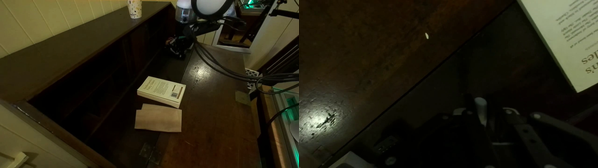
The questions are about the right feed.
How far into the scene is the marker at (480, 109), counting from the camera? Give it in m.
about 0.159m
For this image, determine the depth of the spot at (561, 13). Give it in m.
about 0.205m
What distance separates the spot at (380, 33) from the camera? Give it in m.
about 0.256m
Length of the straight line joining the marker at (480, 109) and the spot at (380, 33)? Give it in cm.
about 19.3cm
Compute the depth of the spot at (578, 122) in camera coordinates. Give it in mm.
about 296mm
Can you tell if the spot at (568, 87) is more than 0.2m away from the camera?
yep
